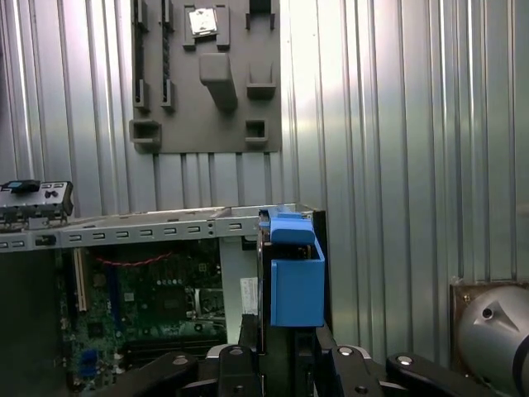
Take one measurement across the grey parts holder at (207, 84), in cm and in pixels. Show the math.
Physical size ≈ 19.9 cm
Edge pixels: (133, 76), (279, 76)
Apparent size = 279 - 133 = 146 px
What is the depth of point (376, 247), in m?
0.478
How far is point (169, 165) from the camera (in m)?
0.469
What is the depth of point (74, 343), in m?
0.457
